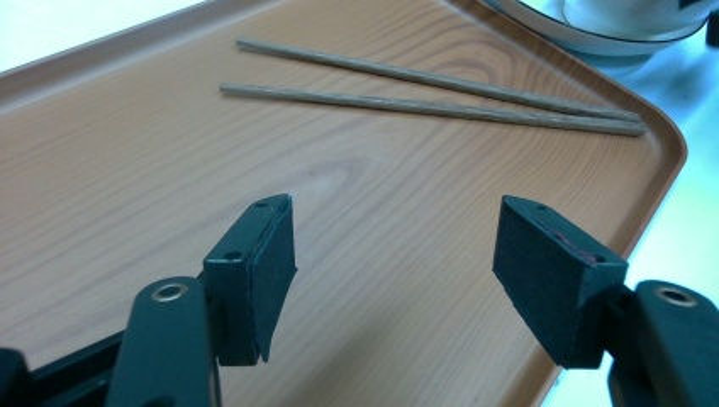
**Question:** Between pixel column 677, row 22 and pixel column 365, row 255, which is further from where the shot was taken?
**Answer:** Depth comparison of pixel column 365, row 255 and pixel column 677, row 22: the farther is pixel column 677, row 22.

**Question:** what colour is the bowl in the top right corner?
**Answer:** it's white with a dark rim.

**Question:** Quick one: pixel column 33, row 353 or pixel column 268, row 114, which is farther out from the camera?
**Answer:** Of pixel column 268, row 114 and pixel column 33, row 353, the one farther from the camera is pixel column 268, row 114.

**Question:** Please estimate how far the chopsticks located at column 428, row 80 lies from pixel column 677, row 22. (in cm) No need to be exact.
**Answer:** The vector from the chopsticks located at column 428, row 80 to pixel column 677, row 22 has a length of 17 centimeters.

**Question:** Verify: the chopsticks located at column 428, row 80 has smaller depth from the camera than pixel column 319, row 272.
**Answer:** No

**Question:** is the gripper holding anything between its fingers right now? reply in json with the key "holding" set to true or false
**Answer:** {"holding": false}

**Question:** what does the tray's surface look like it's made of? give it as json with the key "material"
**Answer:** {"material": "wood"}

